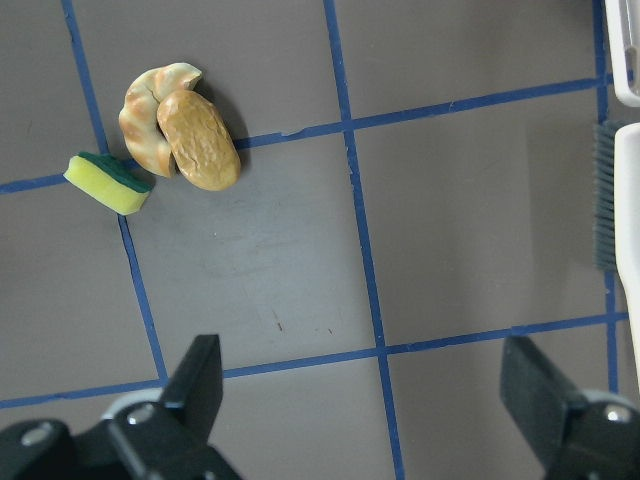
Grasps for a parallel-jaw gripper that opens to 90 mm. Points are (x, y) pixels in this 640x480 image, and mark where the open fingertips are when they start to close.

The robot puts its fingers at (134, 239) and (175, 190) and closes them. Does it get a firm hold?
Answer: No

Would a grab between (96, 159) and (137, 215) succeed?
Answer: No

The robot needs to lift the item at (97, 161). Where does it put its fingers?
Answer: [[96, 203], [129, 163]]

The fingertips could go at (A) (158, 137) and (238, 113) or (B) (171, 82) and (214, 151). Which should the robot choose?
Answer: A

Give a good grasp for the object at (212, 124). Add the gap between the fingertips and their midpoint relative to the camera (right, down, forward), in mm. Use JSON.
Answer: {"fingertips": [[170, 156], [241, 125]], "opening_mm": 71, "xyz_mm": [-108, -89, 419]}

